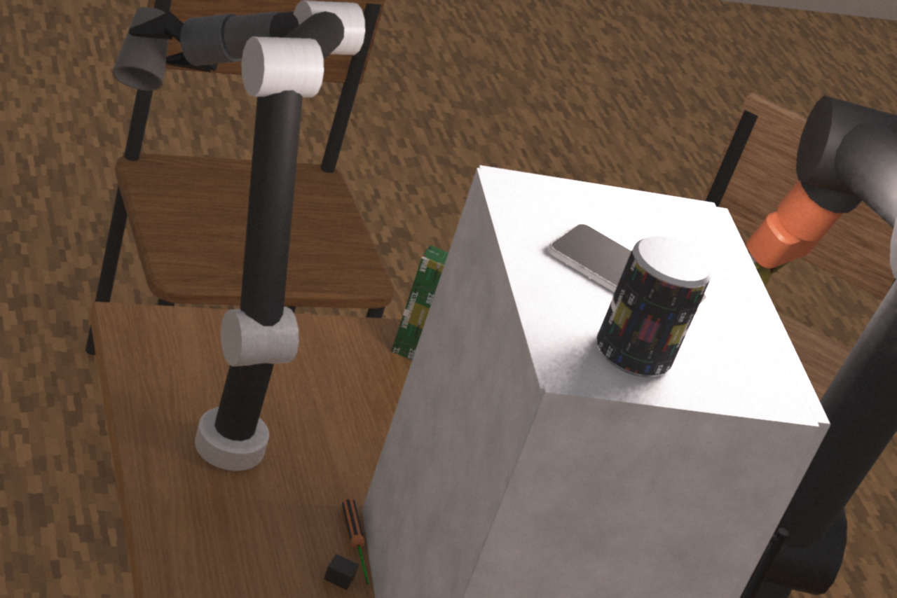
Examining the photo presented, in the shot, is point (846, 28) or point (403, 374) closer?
point (403, 374)

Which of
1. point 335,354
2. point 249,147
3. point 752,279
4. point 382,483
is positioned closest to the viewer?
point 752,279

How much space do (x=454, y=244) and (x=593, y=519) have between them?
36.4cm

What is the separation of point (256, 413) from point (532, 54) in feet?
10.353

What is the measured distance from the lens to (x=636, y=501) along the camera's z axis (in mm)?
1601

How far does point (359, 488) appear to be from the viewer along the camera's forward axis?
6.837 ft

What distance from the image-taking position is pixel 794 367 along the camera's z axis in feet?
5.393

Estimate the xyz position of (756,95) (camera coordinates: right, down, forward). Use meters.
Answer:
(0.566, -0.374, 3.182)

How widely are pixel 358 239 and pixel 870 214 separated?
3.073ft

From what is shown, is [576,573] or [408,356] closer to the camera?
[576,573]

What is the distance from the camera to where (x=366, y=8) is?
3118 millimetres

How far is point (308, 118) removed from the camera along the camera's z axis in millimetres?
4383

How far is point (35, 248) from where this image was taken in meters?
3.639

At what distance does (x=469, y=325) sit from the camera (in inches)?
68.33

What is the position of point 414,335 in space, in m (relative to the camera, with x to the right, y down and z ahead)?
(-0.045, 0.048, 2.296)

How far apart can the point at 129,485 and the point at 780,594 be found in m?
0.745

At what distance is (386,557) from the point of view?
192.0cm
